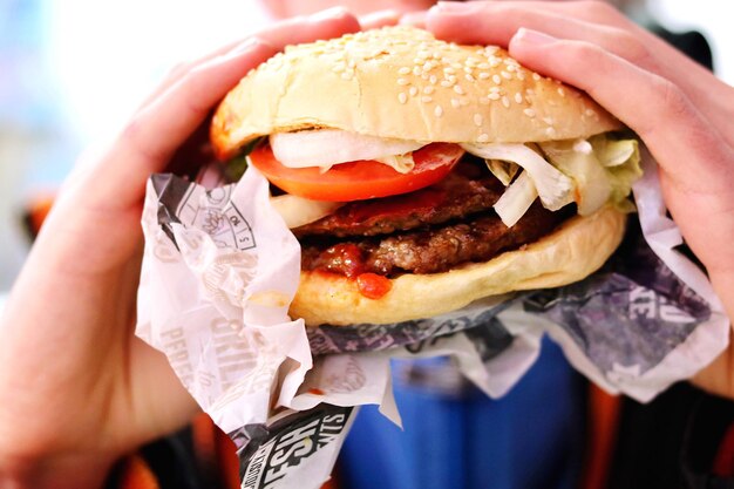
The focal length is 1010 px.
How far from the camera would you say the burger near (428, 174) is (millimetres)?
The camera is 284 mm from the burger near (428, 174).
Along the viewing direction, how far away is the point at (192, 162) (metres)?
Somewhere near 0.351 m.
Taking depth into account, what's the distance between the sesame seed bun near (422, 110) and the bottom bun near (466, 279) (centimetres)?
roughly 4.9 cm
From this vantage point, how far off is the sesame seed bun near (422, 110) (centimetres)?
Depth: 27.2 cm.
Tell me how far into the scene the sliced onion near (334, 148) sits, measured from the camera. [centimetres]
The camera is 27.9 cm from the sliced onion near (334, 148).
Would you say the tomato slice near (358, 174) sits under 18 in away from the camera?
yes
